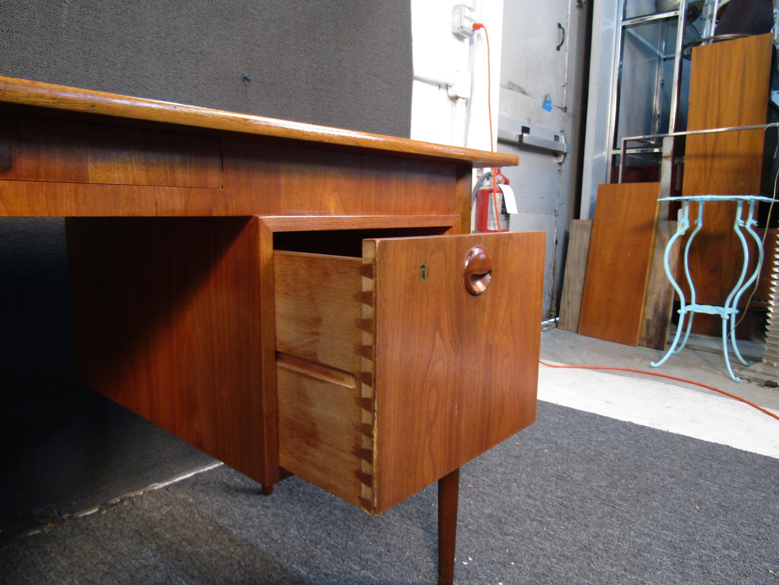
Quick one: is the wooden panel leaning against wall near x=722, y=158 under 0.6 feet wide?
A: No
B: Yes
A
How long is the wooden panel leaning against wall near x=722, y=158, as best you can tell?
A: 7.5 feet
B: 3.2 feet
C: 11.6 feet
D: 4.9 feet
D
